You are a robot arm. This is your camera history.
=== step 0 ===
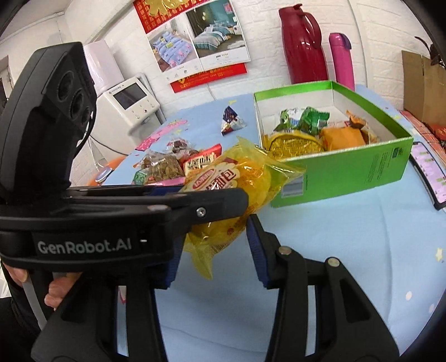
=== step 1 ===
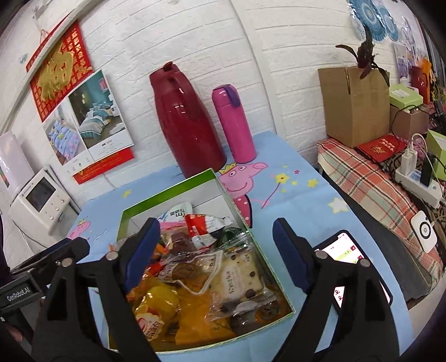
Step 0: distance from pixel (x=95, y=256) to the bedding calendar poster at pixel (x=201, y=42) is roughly 71.7 centimetres
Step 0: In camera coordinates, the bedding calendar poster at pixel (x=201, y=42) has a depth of 51.2 centimetres.
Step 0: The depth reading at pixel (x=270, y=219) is 18.9 centimetres.
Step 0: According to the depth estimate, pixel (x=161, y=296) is 15.3 centimetres from the camera.
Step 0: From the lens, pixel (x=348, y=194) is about 16.4 centimetres away.
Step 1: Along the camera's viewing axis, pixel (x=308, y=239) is 20.7 centimetres out.
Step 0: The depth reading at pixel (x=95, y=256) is 3.4 centimetres.
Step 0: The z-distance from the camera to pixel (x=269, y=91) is 35.1 centimetres.
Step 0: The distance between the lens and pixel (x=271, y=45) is 45.9 centimetres.
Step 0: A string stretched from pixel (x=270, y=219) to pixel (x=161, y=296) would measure 15.7 centimetres.
